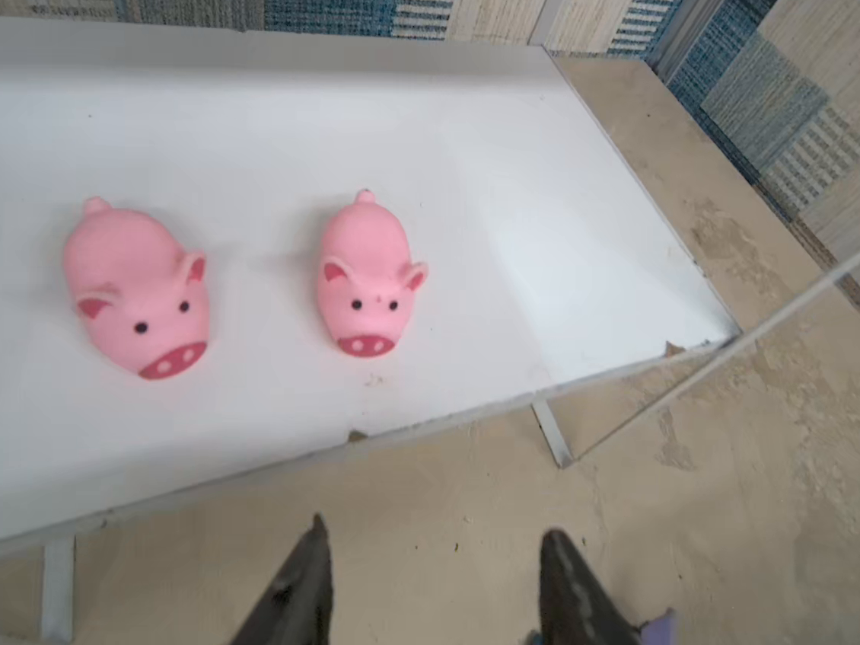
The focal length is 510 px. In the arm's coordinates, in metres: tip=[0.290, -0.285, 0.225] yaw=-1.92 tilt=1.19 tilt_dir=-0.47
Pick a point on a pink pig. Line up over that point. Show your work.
Pink pig: at (138, 292)
Going straight down, the gripper lands at: (381, 611)
Error right in the image ≈ -0.073 m
Error up in the image ≈ 0.060 m
Image right, in the arm's axes = (cos(yaw), sin(yaw)) = (cos(-1.92), sin(-1.92)) = (-0.342, -0.940)
Image up, in the arm's axes = (-sin(yaw), cos(yaw)) = (0.940, -0.342)
Move = error right * image right + error up * image up = -0.073 * (-0.342, -0.940) + 0.060 * (0.940, -0.342) = (0.081, 0.048) m
Goal = tip + move = (0.290, -0.285) + (0.081, 0.048) = (0.371, -0.237) m
Distance to move = sqrt(0.081^2 + 0.048^2) = 0.094 m
Lined up before the move (within 0.02 m)? 0.094 >= 0.02, so no
